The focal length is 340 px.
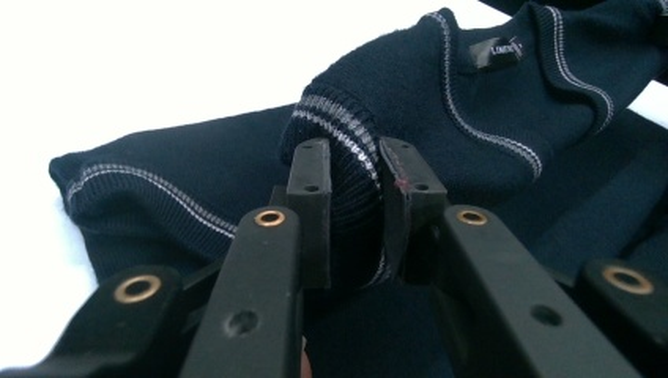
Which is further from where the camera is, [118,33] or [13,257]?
[118,33]

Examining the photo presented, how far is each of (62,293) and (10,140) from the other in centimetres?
11.2

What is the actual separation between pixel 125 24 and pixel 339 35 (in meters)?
0.213

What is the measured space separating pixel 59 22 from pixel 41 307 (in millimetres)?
275

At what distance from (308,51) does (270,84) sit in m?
0.081

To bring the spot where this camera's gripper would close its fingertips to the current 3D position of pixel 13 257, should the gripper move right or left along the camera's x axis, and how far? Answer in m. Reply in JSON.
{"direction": "left", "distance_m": 0.148}

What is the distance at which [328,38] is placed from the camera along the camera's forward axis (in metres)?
0.376

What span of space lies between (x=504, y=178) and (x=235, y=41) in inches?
10.92

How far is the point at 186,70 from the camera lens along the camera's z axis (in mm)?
280

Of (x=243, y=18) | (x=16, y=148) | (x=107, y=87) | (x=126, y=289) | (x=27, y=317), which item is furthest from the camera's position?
(x=243, y=18)

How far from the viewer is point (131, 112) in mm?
232

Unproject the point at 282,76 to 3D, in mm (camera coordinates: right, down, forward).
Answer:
(-45, -100, 301)

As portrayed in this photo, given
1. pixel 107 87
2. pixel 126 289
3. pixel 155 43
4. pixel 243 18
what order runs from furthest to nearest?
1. pixel 243 18
2. pixel 155 43
3. pixel 107 87
4. pixel 126 289

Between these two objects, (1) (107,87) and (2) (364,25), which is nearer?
(1) (107,87)

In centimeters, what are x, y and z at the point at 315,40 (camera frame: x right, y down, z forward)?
(-2.0, -16.0, 36.5)

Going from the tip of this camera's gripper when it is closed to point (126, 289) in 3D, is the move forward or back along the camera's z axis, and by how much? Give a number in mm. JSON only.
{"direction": "back", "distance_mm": 46}

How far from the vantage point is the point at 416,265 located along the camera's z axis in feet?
0.293

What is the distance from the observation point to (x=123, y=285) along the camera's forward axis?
62 mm

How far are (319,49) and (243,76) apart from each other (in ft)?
0.328

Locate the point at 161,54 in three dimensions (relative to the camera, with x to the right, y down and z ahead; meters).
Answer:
(-0.147, -0.115, 0.290)

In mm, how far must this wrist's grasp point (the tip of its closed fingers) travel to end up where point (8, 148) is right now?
208

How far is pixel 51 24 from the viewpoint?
0.954 feet

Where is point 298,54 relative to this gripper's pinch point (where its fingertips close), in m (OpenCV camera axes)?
(-0.040, -0.129, 0.229)

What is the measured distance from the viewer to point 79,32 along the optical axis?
291 millimetres

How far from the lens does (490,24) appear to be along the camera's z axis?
0.519 metres

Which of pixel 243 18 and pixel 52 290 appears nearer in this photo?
pixel 52 290

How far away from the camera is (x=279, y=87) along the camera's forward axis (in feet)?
0.945
